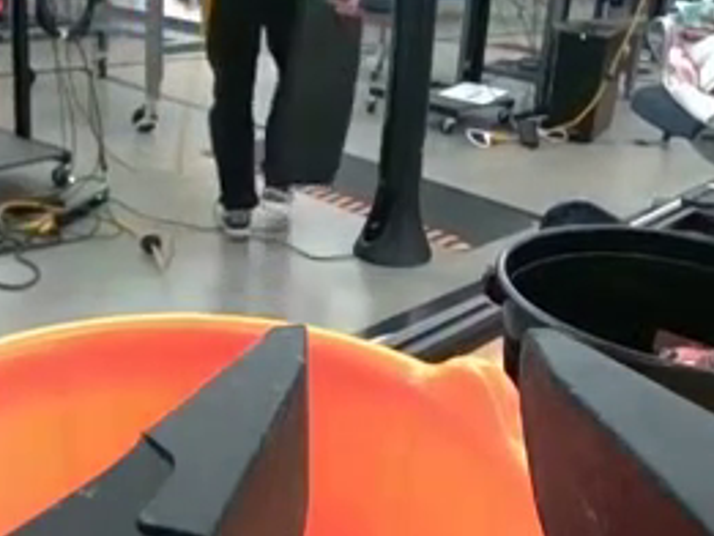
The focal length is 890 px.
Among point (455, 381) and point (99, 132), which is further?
point (99, 132)

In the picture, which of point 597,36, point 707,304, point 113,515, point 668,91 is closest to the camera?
point 113,515

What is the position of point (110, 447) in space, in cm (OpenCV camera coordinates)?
(-6.7, 4.9, 24.4)

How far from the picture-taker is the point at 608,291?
422 mm

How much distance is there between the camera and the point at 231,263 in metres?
2.87

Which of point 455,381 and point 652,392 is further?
point 455,381

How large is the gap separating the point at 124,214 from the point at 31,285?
670 millimetres

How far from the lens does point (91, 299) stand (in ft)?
8.38

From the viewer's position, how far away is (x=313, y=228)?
3227 millimetres

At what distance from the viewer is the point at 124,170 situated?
362.3 cm

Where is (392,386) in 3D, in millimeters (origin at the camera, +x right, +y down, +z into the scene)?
(9, 31, 235)

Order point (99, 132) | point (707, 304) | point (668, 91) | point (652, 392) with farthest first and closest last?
1. point (99, 132)
2. point (668, 91)
3. point (707, 304)
4. point (652, 392)

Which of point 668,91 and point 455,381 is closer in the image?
point 455,381

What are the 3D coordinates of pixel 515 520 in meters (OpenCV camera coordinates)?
(0.035, 0.055, 0.200)

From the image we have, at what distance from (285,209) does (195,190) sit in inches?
15.29

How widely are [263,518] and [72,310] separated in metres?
2.52

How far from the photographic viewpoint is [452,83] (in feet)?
16.94

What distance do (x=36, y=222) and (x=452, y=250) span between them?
1.45 meters

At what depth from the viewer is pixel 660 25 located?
3.48 m

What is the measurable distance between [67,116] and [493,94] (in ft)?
7.52

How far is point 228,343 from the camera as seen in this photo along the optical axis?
0.25m

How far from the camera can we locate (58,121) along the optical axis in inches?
154.00

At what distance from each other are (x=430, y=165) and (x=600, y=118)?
1326 mm
